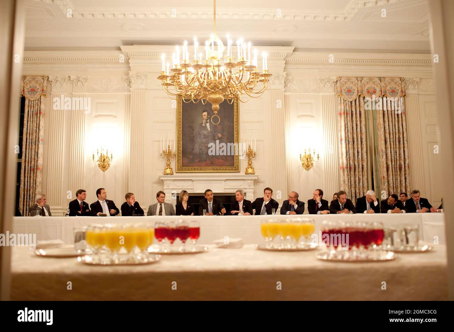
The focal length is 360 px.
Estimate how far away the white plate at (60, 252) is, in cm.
155.7
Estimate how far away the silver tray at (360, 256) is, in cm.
141.2
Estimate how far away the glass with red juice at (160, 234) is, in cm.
167.0
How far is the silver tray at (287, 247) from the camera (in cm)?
169.4
